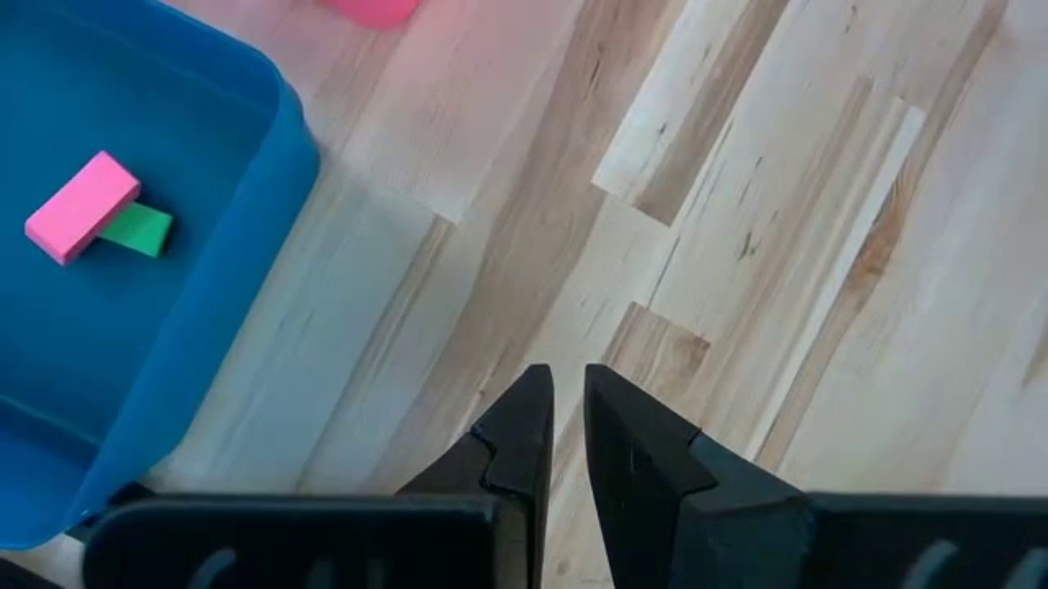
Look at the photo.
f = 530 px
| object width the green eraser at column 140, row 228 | 0.9in |
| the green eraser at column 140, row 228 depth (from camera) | 9.1in |
